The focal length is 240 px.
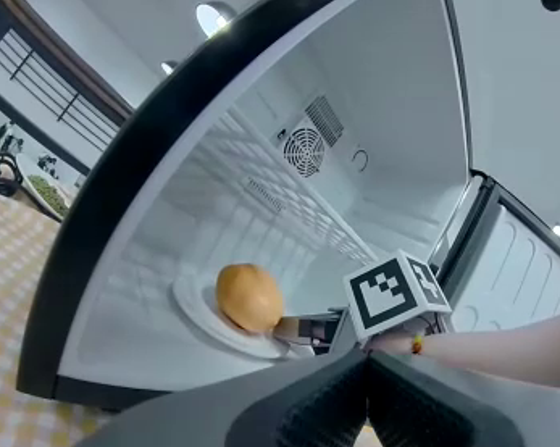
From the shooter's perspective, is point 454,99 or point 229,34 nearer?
point 229,34

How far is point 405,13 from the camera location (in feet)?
0.65

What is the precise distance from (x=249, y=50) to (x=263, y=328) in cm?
26.1

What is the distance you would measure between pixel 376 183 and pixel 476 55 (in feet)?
7.95

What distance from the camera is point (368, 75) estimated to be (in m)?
0.31

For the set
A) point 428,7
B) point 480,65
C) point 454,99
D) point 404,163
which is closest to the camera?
point 428,7

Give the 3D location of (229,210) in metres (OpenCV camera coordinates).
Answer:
(-0.074, -0.019, 0.375)

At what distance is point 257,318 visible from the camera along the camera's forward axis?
26.9cm

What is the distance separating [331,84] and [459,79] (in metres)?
0.21

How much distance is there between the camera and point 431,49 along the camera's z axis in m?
0.21

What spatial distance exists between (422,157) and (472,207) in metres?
0.13

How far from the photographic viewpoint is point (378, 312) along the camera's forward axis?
0.19 m

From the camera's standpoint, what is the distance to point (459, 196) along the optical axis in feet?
1.17

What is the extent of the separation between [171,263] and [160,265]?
1.6cm

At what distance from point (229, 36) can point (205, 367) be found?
0.789ft

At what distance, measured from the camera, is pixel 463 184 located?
357mm

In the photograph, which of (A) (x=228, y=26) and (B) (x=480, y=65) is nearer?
(A) (x=228, y=26)

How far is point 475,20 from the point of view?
127.7cm

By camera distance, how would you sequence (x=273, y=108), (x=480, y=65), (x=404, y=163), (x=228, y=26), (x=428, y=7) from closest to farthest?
(x=228, y=26) → (x=428, y=7) → (x=273, y=108) → (x=404, y=163) → (x=480, y=65)

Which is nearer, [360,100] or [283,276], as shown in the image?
[360,100]

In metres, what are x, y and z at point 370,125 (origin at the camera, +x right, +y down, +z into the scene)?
(0.156, -0.183, 0.406)

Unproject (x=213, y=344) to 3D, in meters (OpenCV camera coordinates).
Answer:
(-0.073, 0.122, 0.246)

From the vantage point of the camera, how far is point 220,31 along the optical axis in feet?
0.35
